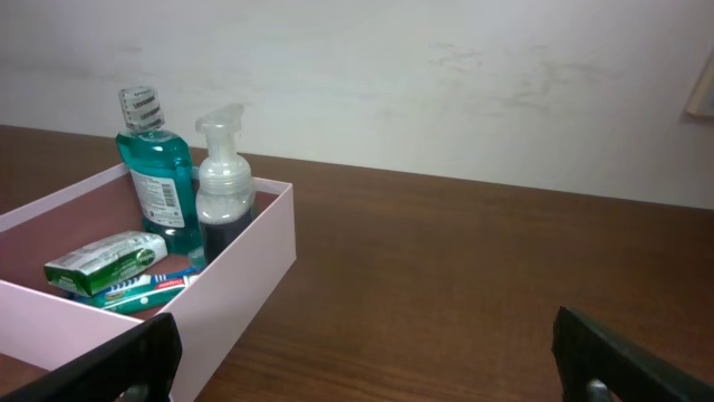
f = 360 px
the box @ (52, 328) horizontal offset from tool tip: 7.6 in left
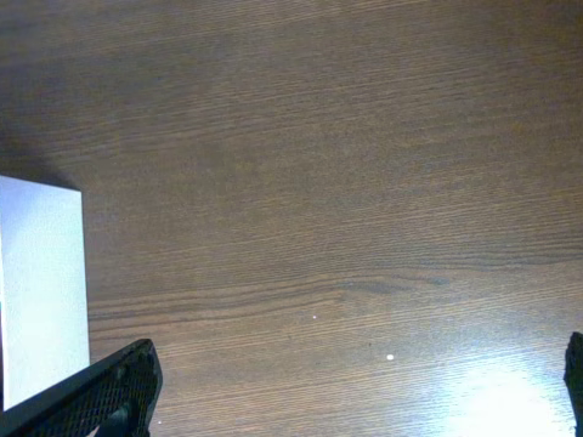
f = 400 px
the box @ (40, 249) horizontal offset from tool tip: 9.7 in left
